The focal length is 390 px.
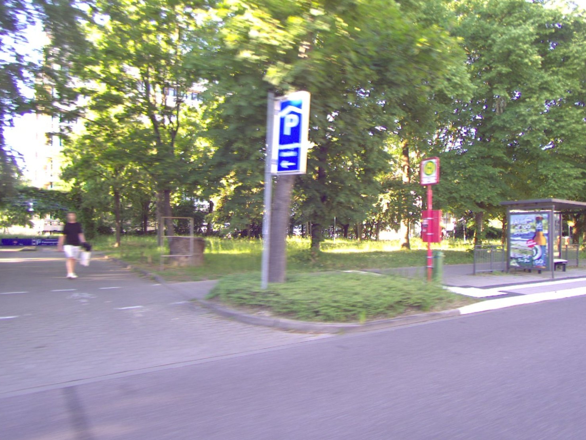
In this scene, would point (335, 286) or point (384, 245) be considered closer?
point (335, 286)

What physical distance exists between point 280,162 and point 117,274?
6601mm

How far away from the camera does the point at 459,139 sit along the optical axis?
2004cm

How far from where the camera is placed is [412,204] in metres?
17.2

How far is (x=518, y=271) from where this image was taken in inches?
514

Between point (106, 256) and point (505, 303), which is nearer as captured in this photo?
point (505, 303)

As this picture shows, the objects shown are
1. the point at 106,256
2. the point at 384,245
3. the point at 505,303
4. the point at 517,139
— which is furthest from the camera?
the point at 384,245

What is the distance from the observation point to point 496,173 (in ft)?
66.6

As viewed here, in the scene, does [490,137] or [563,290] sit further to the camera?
[490,137]

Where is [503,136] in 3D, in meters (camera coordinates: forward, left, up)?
(18.56, -9.63, 3.67)

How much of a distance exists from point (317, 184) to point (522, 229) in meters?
7.10

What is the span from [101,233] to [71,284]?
25390 millimetres

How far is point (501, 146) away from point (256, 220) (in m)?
29.4

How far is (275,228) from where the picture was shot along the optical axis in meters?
7.26

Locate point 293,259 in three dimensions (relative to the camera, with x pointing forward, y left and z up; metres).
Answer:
(14.48, 0.02, -1.42)

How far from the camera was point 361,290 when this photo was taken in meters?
7.06

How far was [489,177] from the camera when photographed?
19.5 m

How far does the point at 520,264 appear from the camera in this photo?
49.4 ft

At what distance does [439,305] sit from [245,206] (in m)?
7.18

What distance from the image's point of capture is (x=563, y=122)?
1777cm

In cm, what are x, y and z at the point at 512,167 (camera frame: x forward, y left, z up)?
(2287, -1237, 283)

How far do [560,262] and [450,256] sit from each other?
3.98 meters

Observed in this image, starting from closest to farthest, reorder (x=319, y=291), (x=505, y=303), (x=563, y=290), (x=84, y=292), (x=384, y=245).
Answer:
1. (x=319, y=291)
2. (x=84, y=292)
3. (x=505, y=303)
4. (x=563, y=290)
5. (x=384, y=245)
